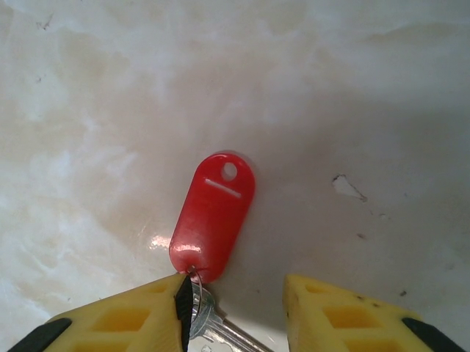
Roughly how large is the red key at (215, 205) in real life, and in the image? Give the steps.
True size ≈ 4.4 cm
Opposite edges: (192, 269), (234, 155)
Size in the image = √((234 − 192)² + (269 − 155)²) = 121 px
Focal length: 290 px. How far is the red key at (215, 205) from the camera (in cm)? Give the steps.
Distance from the camera = focal length × true size / size in the image = 290 × 4.4 / 121 = 10.5 cm
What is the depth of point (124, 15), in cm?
10.2
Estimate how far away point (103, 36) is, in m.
0.105
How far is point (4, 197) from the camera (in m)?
0.128
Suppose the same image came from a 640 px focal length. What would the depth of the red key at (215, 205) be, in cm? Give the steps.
Distance from the camera = focal length × true size / size in the image = 640 × 4.4 / 121 = 23.3 cm
